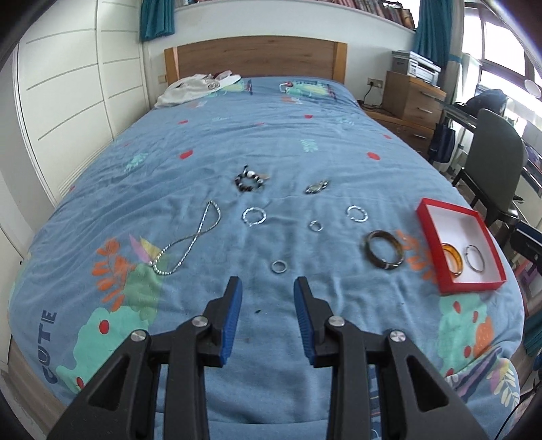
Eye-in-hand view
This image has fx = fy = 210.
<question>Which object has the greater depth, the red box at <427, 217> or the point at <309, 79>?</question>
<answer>the point at <309, 79></answer>
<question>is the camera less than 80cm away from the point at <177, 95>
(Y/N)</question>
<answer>N</answer>
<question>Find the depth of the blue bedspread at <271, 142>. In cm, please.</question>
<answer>57.1cm</answer>
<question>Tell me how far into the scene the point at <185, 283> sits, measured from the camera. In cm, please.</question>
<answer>27.1cm</answer>
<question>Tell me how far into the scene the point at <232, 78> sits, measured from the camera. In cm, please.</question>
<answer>118.5cm</answer>
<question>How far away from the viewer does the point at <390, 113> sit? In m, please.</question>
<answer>1.440m</answer>
